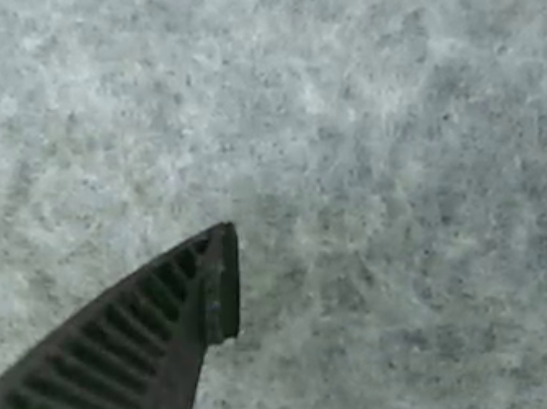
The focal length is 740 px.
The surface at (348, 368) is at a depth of 13.8 cm.
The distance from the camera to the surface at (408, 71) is 12.8 cm.
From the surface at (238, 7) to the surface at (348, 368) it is 6.8 cm.
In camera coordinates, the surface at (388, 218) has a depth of 13.3 cm.
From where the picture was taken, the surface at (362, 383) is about 13.9 cm away.
